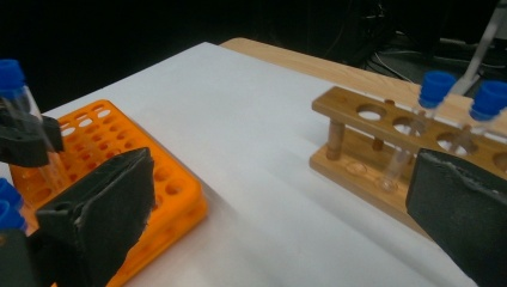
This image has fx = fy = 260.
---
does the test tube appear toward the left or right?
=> left
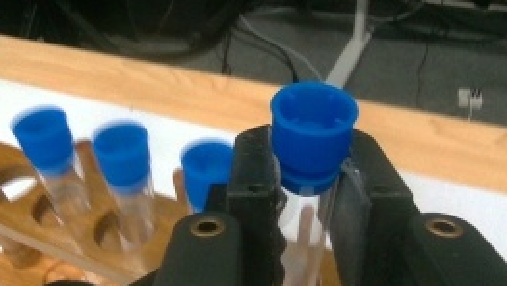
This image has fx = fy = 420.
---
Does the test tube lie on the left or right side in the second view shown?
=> left
